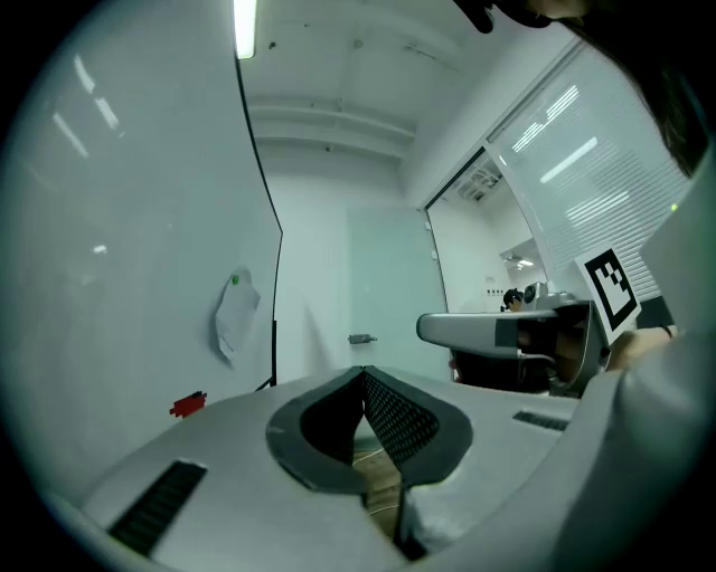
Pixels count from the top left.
closer to viewer the paper at pixel column 237, row 315 vs pixel column 217, row 391 = pixel column 217, row 391
point-to-point distance the paper at pixel column 237, row 315–pixel column 276, row 164 (meters) = 2.16
deeper object, pixel column 276, row 164 vs pixel column 292, row 375 = pixel column 276, row 164
